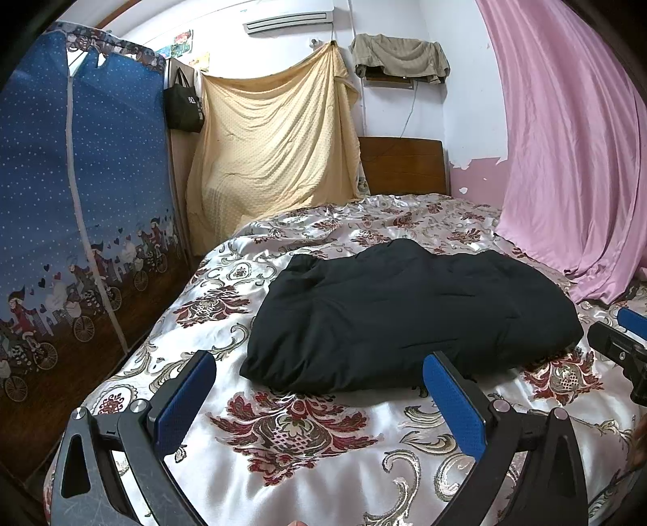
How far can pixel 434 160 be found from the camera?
172.2cm

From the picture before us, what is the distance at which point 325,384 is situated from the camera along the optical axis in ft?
0.857

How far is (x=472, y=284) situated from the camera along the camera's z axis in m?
0.320

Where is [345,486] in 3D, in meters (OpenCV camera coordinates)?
(0.018, 0.142, 0.129)

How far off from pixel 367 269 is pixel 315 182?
47.37 inches

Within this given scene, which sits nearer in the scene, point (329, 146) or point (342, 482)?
point (342, 482)

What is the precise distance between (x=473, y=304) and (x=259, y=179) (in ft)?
4.619

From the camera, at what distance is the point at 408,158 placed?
1732 millimetres

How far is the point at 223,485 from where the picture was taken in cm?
12.4

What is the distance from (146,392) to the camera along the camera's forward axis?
0.719 feet

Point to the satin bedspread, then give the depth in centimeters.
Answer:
[307,457], 17.1 centimeters

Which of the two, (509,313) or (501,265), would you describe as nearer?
(509,313)

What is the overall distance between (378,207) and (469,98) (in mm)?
1127

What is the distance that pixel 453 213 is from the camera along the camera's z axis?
1.169m

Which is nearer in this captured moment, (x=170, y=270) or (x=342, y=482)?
(x=342, y=482)

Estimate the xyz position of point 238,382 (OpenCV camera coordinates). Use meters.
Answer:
(-0.099, 0.124, 0.274)

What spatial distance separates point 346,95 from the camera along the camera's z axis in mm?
1559

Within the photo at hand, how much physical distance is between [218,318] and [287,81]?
1.961 meters
